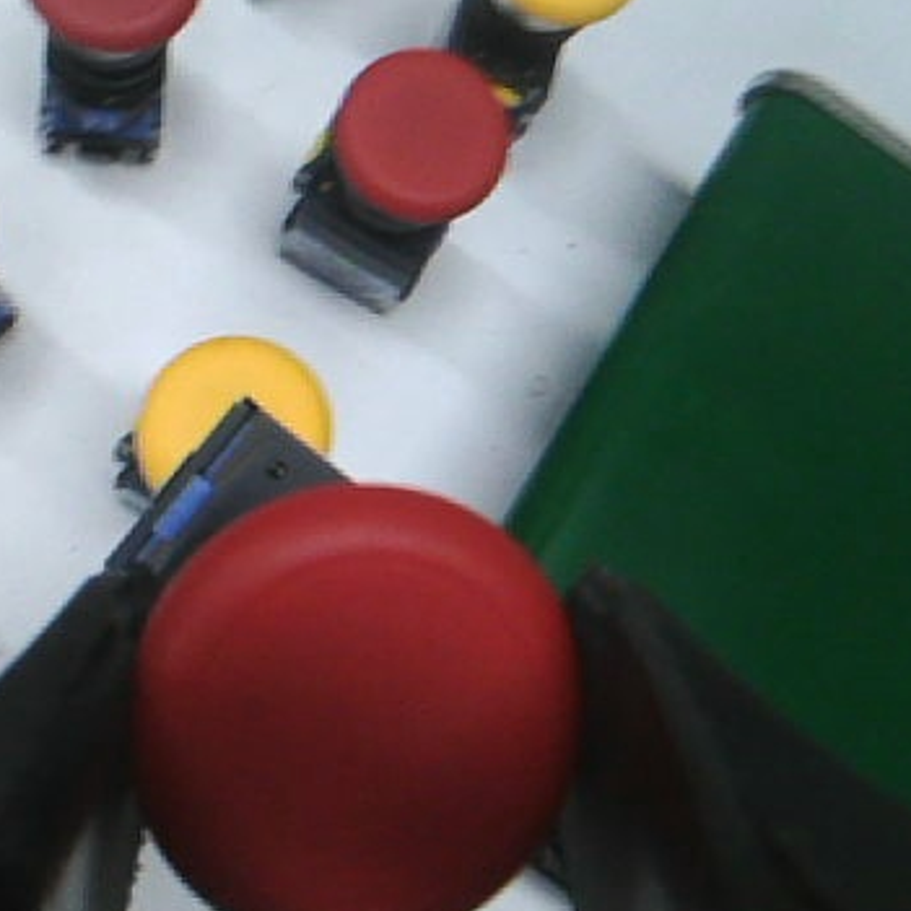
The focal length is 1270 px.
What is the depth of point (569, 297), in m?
0.352
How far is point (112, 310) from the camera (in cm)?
32.6
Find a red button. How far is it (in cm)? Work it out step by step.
Location: (354, 728)
Edges: (136, 717), (577, 717)
Apparent span = 577 − 136 = 441 px
True span ≈ 3.9 cm
Depth = focal length × true span / apparent span = 1270 × 3.9 / 441 = 11.2 cm
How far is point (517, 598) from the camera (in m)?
0.113
